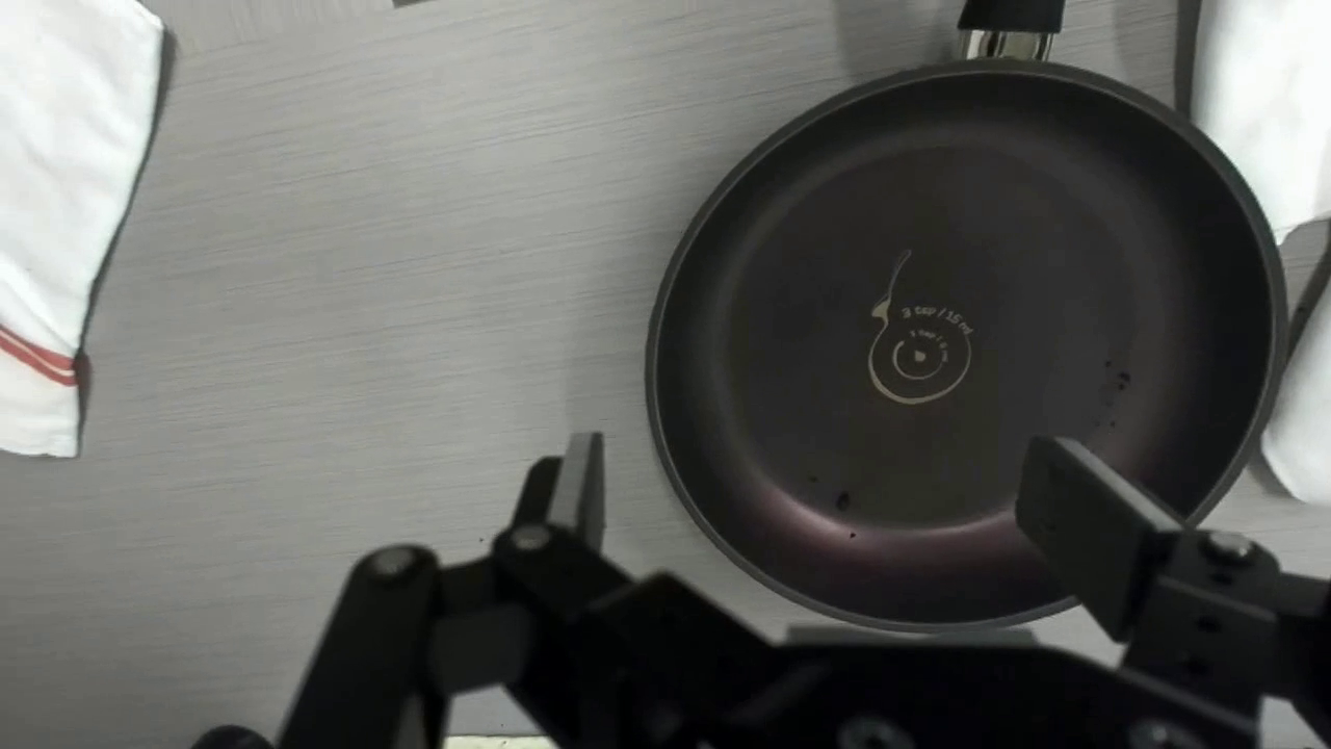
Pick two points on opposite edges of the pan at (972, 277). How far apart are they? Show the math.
Actual size ≈ 31.5 cm
Edge pixels: (697, 521), (1228, 162)
Size in the image = √((1228 - 697)² + (521 - 162)²) = 641 px
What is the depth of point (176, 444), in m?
0.54
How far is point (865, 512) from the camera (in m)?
0.49
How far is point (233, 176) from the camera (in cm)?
46.0
